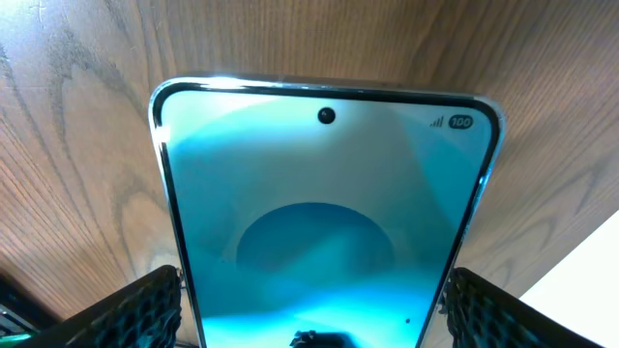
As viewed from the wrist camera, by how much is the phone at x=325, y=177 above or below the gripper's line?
up 3.9 cm
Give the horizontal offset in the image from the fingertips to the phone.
right 0.4 cm
